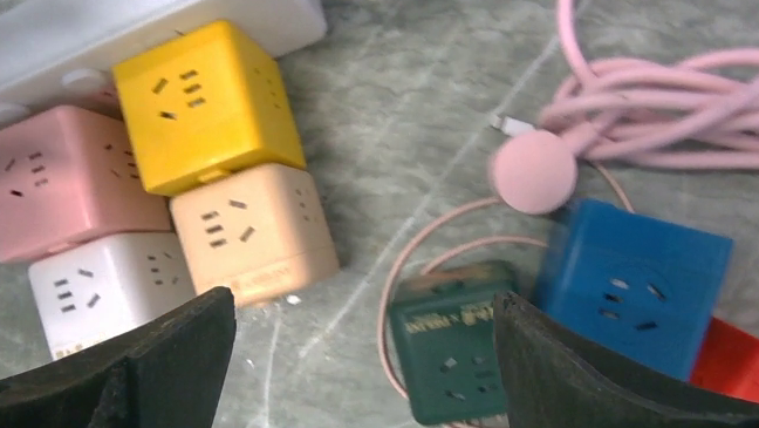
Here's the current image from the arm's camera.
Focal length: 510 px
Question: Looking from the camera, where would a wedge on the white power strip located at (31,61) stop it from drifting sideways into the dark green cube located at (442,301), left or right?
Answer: Right.

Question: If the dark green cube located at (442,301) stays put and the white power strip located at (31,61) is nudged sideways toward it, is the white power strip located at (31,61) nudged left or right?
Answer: Right.

